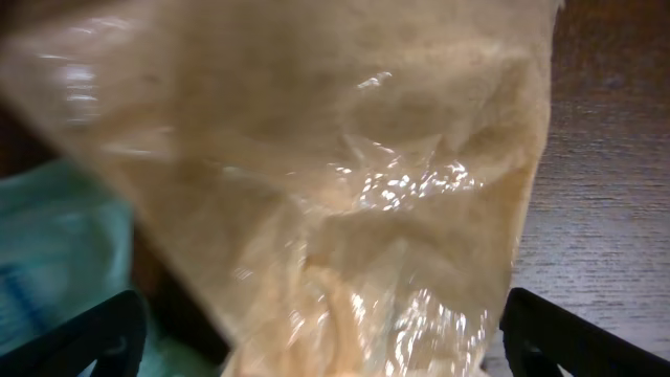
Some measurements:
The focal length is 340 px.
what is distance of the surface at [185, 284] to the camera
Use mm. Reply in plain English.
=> The surface at [185, 284] has a depth from the camera of 129 mm.
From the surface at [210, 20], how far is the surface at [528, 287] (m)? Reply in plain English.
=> Measured point to point, the surface at [210, 20] and the surface at [528, 287] are 0.152 m apart.
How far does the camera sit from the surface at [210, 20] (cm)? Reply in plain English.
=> From where the picture was taken, the surface at [210, 20] is about 10.4 cm away.
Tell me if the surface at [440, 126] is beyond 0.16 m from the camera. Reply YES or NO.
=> NO
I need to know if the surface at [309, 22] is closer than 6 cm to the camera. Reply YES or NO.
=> NO
